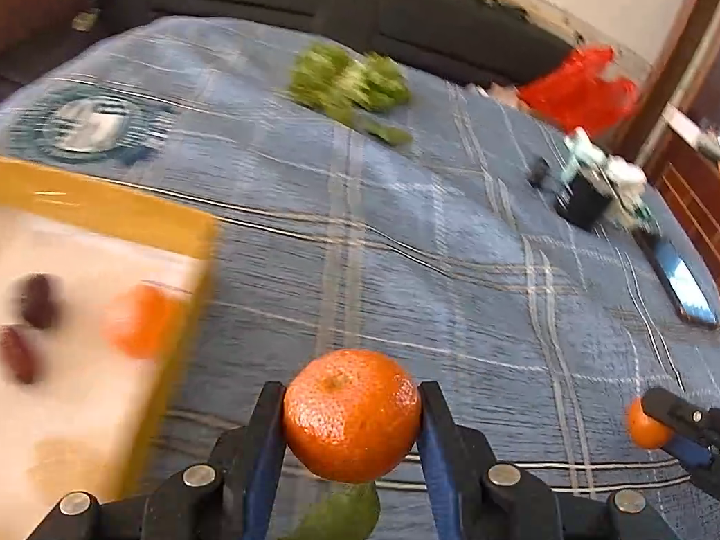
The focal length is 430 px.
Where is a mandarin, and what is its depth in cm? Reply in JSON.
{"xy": [352, 414], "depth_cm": 9.9}
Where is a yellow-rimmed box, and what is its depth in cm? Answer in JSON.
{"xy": [77, 205], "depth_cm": 21.3}
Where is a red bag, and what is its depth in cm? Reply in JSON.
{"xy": [572, 85], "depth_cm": 100.1}
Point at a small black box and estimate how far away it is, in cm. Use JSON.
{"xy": [586, 201], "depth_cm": 39.6}
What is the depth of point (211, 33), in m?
0.50
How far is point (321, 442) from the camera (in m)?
0.10
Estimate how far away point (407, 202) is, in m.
0.34
